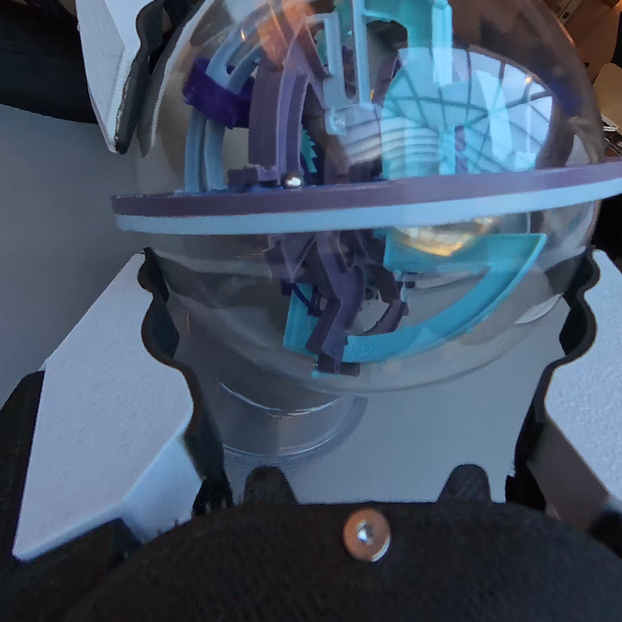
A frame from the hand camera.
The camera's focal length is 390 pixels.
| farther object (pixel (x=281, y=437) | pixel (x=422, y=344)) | Pixel (x=281, y=437) |
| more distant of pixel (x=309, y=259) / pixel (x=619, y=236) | Pixel (x=619, y=236) |
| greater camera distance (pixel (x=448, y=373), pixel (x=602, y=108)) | Pixel (x=602, y=108) |
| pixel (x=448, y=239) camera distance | 8.1 cm |
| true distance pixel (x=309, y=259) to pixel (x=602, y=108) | 235.6 cm |
